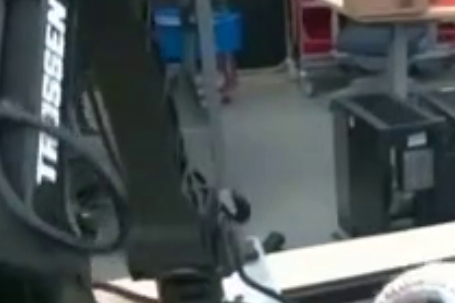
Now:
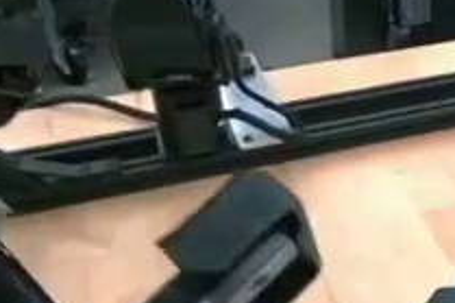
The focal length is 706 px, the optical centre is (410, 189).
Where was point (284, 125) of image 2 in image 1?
out of view
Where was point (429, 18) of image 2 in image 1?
[432, 183]
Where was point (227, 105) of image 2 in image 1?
[228, 296]
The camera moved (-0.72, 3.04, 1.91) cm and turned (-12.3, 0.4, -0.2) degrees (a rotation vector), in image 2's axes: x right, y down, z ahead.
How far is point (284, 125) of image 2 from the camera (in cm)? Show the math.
Match in image 1: out of view, so can't triangulate
Depth by eye ≈ 64.1 cm
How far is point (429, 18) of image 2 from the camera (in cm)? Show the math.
Match in image 1: (432, 183)
Lens distortion: small
With the camera's turn undone = (432, 183) rotated by (12.3, -0.4, 0.2) degrees = (428, 29)
Shift in y = 29 - 18 = 11 px
Pixels from centre = 29 - 189 = -160 px
Depth = (focal length · move down - pixels from centre · move ahead) / shift = (706 · 3.04 - (-160) · 1.91) / 11 = (2146.24 - (-305.6)) / 11 = 2451.84 / 11 = 222.9 cm
